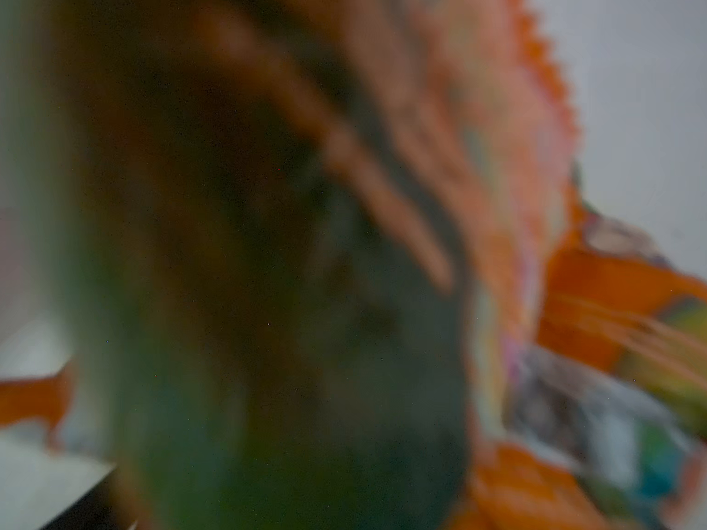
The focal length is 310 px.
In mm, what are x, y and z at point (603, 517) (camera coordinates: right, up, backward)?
(47, -44, -61)

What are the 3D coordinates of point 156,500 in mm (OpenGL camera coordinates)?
(-37, -41, -60)

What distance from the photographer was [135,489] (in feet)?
0.204

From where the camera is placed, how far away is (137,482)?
62 millimetres

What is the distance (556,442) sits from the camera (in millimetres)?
94

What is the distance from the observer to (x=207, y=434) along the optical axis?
5.9 centimetres

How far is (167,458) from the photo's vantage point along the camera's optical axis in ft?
0.198

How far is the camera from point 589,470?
3.67 inches

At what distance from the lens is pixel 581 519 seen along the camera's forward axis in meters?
0.067

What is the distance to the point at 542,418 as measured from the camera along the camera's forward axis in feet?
0.309

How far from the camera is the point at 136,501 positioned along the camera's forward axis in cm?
6.2
